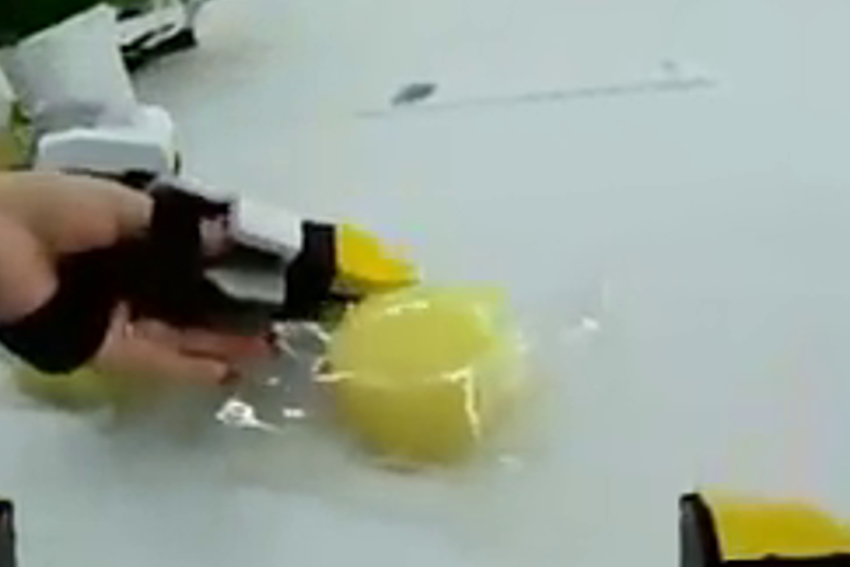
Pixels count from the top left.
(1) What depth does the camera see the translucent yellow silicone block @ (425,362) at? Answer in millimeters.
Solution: 274
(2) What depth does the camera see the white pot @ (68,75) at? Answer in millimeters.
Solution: 803
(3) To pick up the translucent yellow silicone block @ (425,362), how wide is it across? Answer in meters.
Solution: 0.079
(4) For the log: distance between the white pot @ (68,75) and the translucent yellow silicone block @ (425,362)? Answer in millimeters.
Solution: 664
